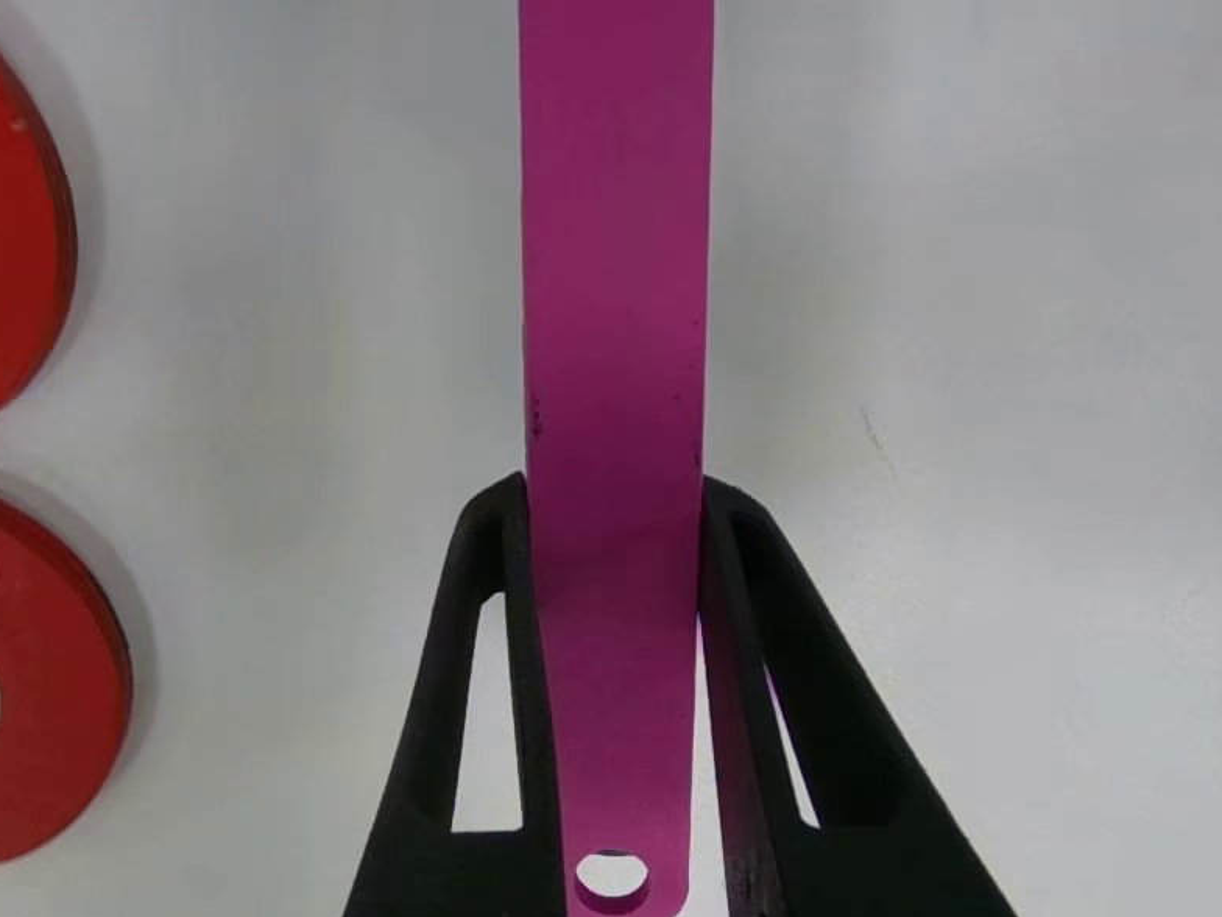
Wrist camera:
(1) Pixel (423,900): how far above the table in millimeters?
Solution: around 103mm
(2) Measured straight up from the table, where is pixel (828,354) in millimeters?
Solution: around 0mm
